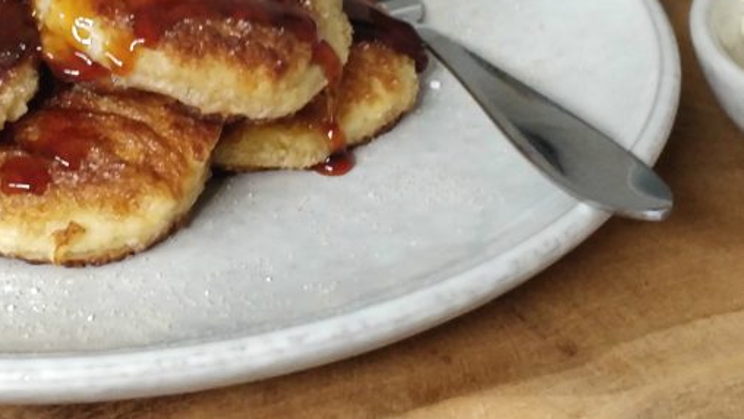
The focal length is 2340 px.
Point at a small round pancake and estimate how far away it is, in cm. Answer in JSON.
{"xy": [192, 21], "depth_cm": 48.9}
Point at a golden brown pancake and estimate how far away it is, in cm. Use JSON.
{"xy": [75, 180], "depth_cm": 47.7}
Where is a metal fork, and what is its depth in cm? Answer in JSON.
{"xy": [494, 85], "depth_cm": 52.4}
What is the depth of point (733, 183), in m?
0.522
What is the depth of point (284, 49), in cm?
49.1
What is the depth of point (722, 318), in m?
0.482
